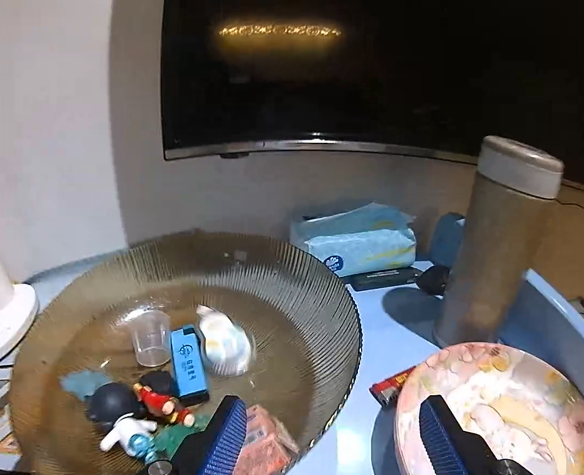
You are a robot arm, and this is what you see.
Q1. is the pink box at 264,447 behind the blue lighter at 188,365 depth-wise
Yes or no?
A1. No.

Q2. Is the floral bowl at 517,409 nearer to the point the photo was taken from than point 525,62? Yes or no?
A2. Yes.

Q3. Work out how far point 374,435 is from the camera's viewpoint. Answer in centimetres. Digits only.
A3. 20.6

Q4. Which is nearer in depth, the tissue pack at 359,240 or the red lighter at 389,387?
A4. red lighter

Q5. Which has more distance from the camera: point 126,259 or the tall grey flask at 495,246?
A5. point 126,259

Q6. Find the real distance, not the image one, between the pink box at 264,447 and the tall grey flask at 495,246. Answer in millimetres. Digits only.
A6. 218

